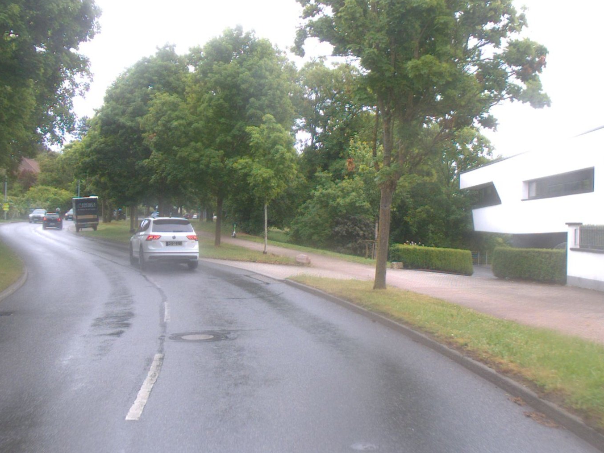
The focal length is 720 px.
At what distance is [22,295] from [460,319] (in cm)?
973

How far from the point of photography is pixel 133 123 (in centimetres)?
4278

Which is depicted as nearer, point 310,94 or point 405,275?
point 405,275

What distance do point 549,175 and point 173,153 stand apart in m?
19.9

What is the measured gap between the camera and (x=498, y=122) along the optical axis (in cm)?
1529

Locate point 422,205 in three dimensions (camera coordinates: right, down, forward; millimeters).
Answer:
(11624, -1898, 69171)

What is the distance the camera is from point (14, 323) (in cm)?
1133

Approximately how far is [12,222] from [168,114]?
169 ft

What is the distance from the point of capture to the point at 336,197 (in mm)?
54928

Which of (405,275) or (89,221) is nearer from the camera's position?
(405,275)

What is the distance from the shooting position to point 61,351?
8831 mm

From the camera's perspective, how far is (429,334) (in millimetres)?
9453

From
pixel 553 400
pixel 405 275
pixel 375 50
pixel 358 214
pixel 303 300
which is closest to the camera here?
pixel 553 400

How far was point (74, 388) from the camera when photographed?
22.2 feet

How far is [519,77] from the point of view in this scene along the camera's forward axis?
1551cm

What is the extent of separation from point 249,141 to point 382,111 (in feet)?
61.9

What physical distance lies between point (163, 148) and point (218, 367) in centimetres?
2945

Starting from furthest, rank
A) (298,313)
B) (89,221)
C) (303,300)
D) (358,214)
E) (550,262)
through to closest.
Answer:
(89,221) → (358,214) → (550,262) → (303,300) → (298,313)

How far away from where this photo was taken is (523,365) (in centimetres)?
714

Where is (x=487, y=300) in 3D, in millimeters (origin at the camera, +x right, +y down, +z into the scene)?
(4233, 1617, 16458)

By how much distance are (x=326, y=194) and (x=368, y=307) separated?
135 feet

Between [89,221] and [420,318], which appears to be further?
[89,221]

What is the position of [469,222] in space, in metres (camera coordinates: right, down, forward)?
(14.62, -0.33, 62.69)
